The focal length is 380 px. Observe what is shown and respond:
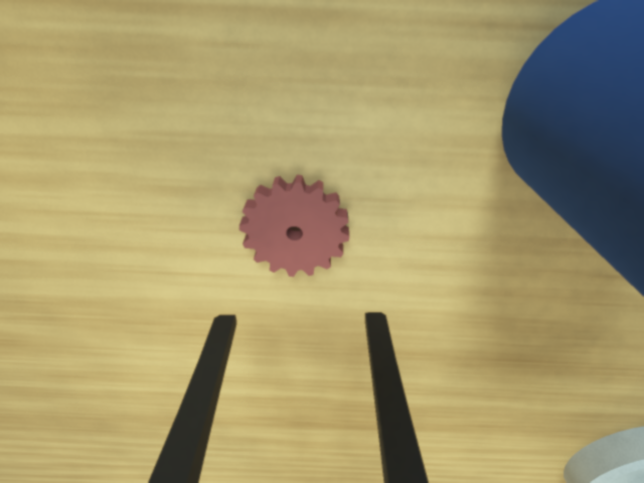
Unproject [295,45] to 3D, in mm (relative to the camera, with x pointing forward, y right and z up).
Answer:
(118, -8, 61)

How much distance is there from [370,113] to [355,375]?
13.9cm

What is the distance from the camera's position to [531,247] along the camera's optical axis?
0.157 meters

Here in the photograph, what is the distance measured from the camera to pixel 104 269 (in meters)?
0.168

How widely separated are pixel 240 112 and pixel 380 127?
1.91 inches

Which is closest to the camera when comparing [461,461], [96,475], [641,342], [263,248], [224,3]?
[224,3]

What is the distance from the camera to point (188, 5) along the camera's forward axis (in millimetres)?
113

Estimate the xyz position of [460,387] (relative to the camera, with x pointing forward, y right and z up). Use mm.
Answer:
(209, 76, -81)

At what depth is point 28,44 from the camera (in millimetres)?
119

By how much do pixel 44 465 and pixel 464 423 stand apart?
28.6cm

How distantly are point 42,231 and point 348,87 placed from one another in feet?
0.453

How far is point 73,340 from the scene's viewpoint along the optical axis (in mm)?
194

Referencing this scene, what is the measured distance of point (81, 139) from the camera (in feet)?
0.446

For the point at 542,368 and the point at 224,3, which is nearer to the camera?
the point at 224,3

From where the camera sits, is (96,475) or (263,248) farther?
(96,475)

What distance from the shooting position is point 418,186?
0.143 m

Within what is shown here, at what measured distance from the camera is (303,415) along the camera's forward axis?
8.88 inches
